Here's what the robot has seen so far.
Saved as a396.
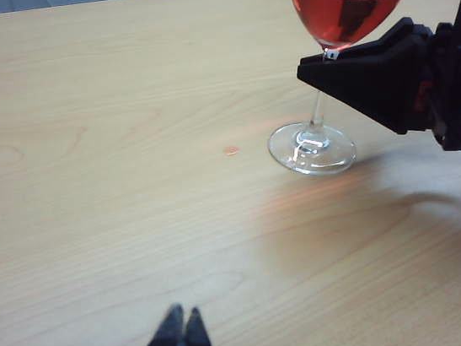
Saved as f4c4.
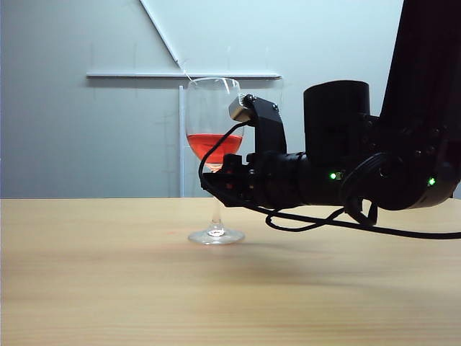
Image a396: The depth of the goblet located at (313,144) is 13.2 inches.
